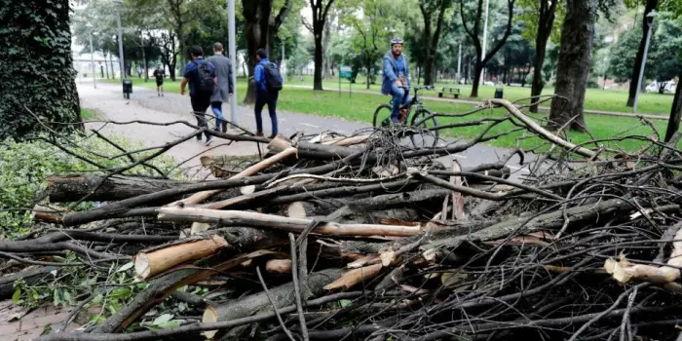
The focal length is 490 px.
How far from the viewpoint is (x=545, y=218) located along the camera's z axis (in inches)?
111

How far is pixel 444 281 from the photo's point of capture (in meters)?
2.63

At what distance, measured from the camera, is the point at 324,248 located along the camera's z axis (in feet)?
9.33

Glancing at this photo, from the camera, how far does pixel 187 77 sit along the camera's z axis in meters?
10.0

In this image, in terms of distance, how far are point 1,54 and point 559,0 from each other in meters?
23.3

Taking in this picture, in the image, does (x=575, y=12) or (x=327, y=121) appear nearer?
(x=575, y=12)

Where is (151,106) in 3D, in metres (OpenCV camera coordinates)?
(-8.17, -2.75, 21.08)

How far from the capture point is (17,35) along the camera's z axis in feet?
22.8

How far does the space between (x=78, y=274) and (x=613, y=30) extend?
296 feet

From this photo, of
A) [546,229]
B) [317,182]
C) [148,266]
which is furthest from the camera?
[317,182]

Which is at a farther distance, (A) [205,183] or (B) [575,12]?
(B) [575,12]

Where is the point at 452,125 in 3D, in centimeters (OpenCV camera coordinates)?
(93, -38, 406)

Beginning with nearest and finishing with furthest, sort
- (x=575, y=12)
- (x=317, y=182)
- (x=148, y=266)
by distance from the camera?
(x=148, y=266)
(x=317, y=182)
(x=575, y=12)

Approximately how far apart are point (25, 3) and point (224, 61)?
14.5ft

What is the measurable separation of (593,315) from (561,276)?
0.74 feet

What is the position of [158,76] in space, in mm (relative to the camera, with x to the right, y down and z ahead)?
(-10408, -5356, 27859)

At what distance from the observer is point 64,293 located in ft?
10.9

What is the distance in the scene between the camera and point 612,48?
57156 mm

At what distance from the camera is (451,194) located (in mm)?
3557

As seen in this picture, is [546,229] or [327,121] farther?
[327,121]

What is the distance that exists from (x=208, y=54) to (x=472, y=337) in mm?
57325

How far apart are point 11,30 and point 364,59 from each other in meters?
49.4

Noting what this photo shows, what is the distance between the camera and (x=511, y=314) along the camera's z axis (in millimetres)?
2467
